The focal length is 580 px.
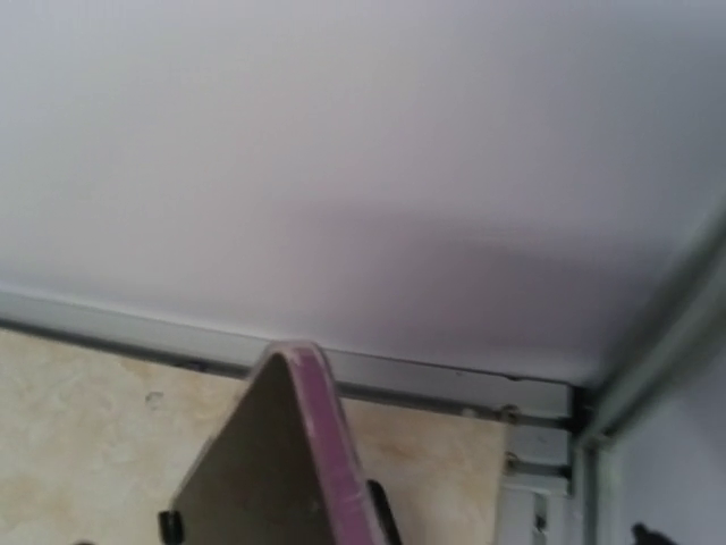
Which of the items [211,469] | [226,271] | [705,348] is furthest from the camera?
[226,271]

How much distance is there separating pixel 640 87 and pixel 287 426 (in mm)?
147

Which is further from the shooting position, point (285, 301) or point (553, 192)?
point (285, 301)

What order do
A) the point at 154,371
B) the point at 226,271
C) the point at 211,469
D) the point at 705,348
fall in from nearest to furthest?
the point at 211,469 < the point at 705,348 < the point at 226,271 < the point at 154,371

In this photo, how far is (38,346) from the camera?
1.109 ft

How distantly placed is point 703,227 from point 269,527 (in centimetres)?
19.3

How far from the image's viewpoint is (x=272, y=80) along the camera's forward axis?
7.66 inches

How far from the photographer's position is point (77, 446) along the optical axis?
0.302 metres

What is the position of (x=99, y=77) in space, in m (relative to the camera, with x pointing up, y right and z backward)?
(0.075, -0.100, -0.206)

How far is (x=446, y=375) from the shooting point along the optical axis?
33.6cm

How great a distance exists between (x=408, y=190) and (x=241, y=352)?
16.9 cm

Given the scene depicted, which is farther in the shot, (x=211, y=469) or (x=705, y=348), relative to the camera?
(x=705, y=348)

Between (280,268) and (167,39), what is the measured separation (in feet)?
0.429

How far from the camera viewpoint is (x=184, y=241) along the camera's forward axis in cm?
28.4

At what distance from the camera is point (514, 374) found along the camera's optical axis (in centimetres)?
33.4

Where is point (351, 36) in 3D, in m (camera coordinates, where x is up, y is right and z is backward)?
(0.075, -0.002, -0.175)

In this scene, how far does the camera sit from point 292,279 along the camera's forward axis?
11.59 inches

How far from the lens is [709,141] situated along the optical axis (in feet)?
0.582

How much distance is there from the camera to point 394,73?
18.4 centimetres

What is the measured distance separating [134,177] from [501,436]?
9.12 inches

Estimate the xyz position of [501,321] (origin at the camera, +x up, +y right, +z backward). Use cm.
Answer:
(-2.5, 7.4, -29.1)

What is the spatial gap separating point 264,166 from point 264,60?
0.052m

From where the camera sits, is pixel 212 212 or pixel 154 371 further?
pixel 154 371
